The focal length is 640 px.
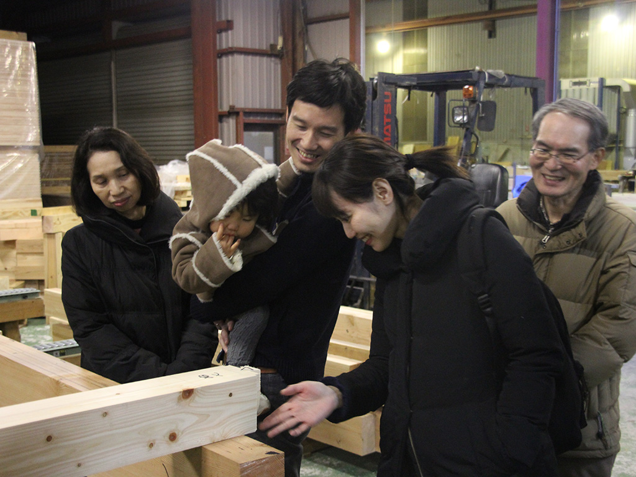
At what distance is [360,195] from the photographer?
1449 mm

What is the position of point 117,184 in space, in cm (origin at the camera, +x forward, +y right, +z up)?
(216, -68, 18)

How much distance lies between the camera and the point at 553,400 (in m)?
1.44

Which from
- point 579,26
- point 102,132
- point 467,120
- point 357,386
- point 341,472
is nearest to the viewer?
point 357,386

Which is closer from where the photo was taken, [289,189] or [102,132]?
[289,189]

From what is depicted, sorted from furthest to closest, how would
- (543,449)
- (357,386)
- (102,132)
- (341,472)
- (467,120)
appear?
(467,120) > (341,472) > (102,132) > (357,386) > (543,449)

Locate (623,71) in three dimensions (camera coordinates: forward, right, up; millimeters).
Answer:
(11312, 5423, 2962)

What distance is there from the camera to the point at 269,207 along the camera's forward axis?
1.67m

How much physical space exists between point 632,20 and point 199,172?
450 inches

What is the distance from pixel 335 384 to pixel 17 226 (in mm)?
5665

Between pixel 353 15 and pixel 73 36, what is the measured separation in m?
6.69

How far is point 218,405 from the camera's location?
1.42m

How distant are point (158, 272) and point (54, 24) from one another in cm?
1369

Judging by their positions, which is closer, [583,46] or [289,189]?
[289,189]

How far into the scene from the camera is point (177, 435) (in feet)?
4.51

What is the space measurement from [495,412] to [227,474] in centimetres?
59

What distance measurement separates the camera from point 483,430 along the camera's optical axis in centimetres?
138

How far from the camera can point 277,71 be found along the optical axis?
1150cm

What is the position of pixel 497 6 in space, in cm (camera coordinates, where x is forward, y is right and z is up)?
(1173, 330, 427)

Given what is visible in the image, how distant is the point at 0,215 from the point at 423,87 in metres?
4.70

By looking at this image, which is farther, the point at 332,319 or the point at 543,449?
the point at 332,319

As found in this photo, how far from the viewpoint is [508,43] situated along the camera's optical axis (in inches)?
471

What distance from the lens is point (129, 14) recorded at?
12312 millimetres
